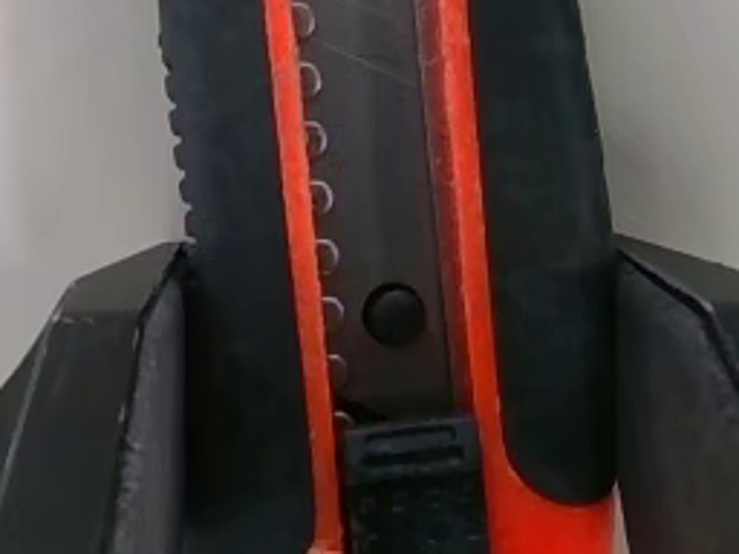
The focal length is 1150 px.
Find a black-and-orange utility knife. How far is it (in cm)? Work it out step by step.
Location: (399, 434)
Opposite edges: (187, 200), (605, 185)
Span in pixels = √((605 - 187)² + (200 - 185)²) = 418 px
Actual span ≈ 3.3 cm
Depth = focal length · actual span / span in pixels = 1150 · 3.3 / 418 = 9.1 cm
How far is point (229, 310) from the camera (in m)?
0.090
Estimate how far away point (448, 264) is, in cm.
9.0
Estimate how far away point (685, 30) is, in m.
0.099
